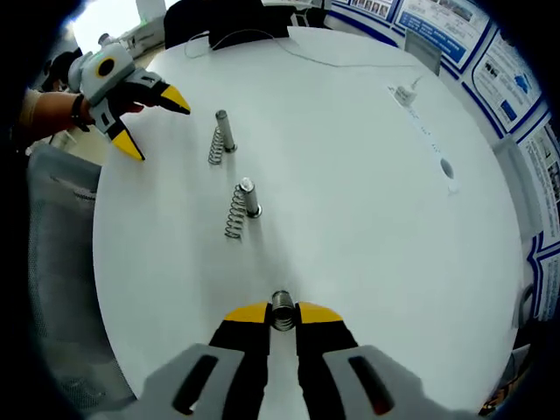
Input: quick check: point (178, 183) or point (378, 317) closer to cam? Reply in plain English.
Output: Point (378, 317) is nearer.
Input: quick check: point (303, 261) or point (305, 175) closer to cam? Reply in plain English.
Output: Point (303, 261) is nearer.
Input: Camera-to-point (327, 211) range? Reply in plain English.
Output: Point (327, 211) sits about 0.189 m away.
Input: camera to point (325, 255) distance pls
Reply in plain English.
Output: About 0.175 m.
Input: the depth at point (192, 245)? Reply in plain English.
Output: About 0.169 m.
